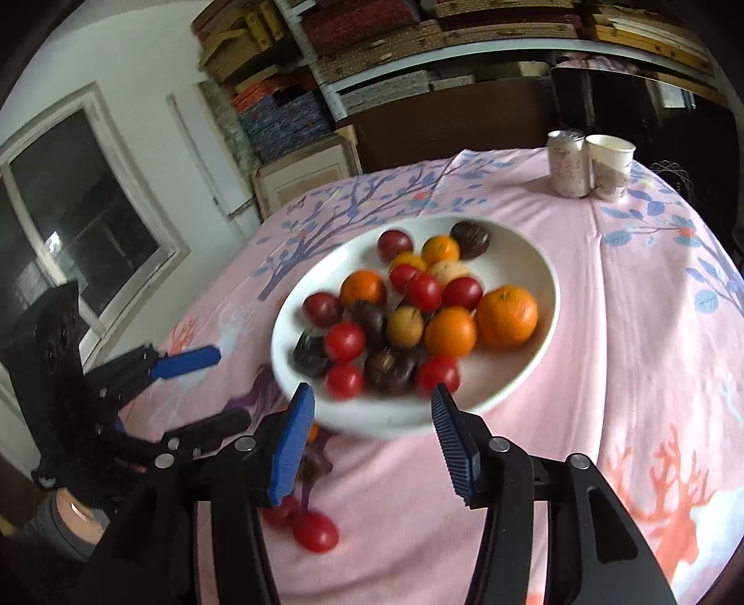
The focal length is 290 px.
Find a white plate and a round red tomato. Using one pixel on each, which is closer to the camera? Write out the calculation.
White plate: at (512, 259), depth ~ 24.3 cm
Round red tomato: at (422, 291), depth ~ 20.6 cm
Comparison: 20.6 < 24.3
Closer to the camera: round red tomato
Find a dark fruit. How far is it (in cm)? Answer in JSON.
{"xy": [474, 238], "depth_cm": 26.5}
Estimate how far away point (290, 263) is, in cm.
43.9
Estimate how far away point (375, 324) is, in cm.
21.7
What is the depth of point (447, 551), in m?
0.120
